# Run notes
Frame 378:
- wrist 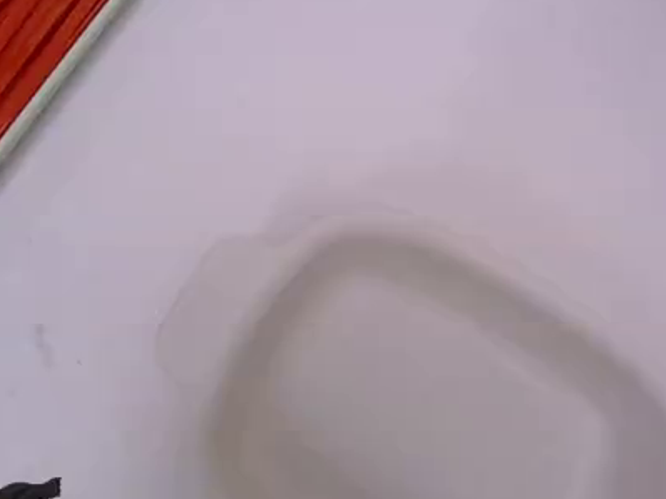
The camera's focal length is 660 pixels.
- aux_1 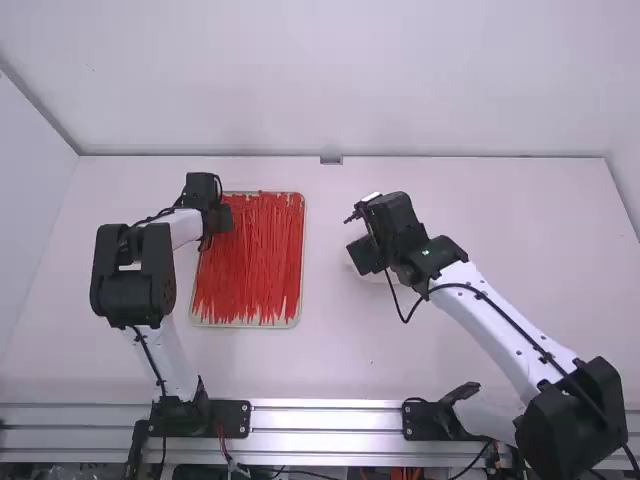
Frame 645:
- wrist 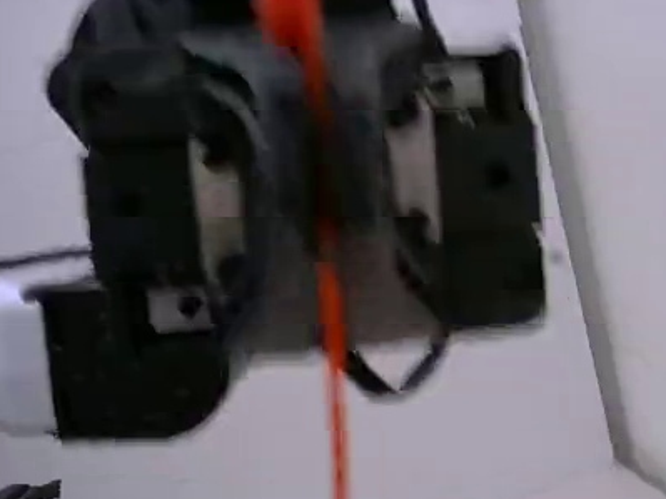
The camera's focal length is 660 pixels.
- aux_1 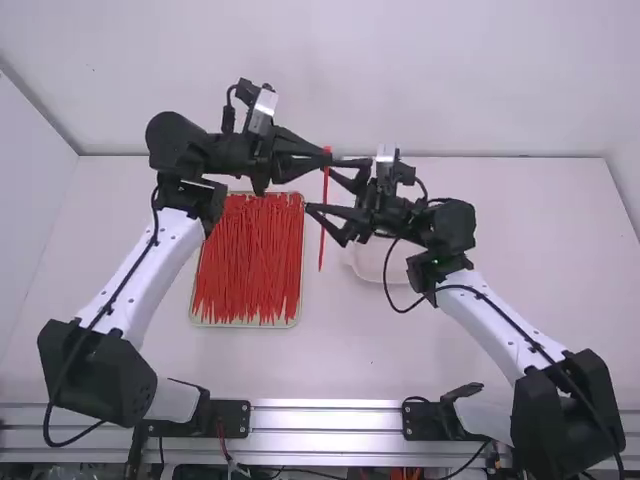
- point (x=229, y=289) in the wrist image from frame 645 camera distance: 5.5in
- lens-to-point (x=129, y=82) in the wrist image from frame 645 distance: 5.8in
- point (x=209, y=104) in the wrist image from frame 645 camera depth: 5.3in
